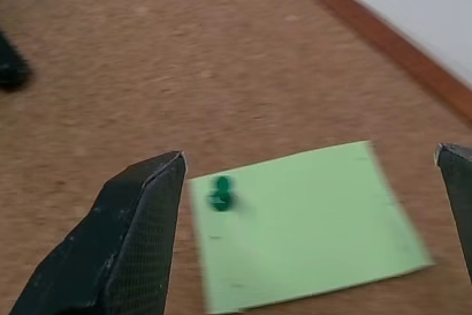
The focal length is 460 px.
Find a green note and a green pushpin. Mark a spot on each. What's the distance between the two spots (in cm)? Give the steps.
Green note: at (304, 224), depth ≈ 15.6 cm
Green pushpin: at (220, 193), depth ≈ 15.5 cm
Offset across the image ≈ 3.1 cm
Depth offset = 15.6 - 15.5 = 0.1 cm
Distance = √(offset across the image² + depth offset²) = √(3.1² + 0.1²) = 3.1 cm
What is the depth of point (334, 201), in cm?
16.3
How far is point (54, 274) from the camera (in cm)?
6.2
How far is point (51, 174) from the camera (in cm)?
15.9
